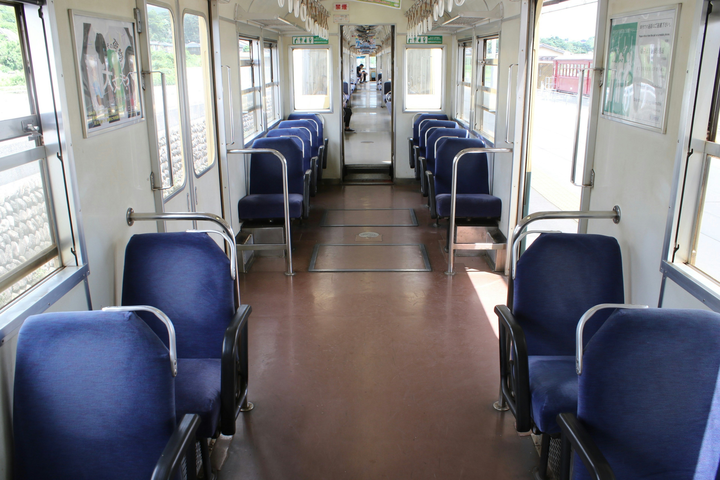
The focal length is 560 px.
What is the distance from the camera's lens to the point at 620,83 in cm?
300

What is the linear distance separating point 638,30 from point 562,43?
2.47 m

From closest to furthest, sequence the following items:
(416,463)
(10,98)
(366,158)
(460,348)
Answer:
(10,98) < (416,463) < (460,348) < (366,158)

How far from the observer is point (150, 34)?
11.1ft

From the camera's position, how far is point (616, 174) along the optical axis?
3031 millimetres

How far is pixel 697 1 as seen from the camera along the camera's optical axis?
2.22 meters

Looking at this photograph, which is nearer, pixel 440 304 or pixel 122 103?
pixel 122 103

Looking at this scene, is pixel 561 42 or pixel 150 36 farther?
pixel 561 42

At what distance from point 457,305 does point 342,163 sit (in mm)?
5232

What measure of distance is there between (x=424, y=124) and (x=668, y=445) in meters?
6.27

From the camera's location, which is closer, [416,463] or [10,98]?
[10,98]

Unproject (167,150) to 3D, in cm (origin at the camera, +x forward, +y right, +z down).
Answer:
(353, -121, -56)

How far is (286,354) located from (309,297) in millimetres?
993

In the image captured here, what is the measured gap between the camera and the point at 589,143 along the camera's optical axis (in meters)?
3.32

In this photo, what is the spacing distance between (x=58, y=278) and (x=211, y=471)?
104 centimetres

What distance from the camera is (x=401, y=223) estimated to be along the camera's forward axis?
672cm

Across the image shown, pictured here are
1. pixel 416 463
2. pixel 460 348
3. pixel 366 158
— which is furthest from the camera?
pixel 366 158

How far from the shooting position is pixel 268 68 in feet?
26.6

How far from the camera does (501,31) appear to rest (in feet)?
18.0

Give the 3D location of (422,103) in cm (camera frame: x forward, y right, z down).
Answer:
(914, 102, -222)

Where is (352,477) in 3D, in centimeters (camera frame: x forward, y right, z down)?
(250, -3, 106)

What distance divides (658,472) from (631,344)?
422mm

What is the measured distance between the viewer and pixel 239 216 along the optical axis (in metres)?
5.24
